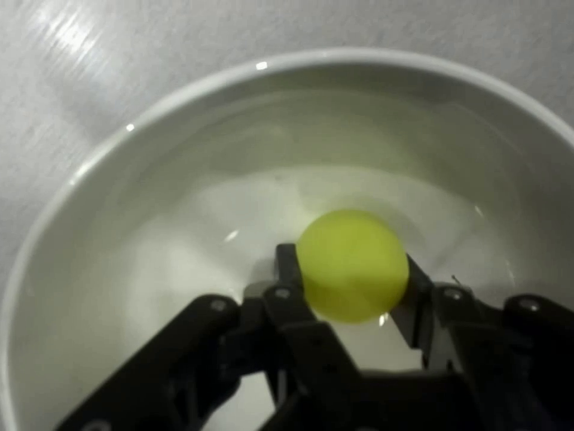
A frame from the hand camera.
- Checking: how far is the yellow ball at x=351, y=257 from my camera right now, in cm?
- 15.2 cm.
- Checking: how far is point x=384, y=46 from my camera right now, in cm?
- 17.2 cm.
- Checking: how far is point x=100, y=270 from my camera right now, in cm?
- 13.7 cm.
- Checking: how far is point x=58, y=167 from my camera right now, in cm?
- 16.9 cm.
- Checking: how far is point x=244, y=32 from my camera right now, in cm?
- 16.4 cm.
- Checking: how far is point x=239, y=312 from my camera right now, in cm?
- 12.4 cm.
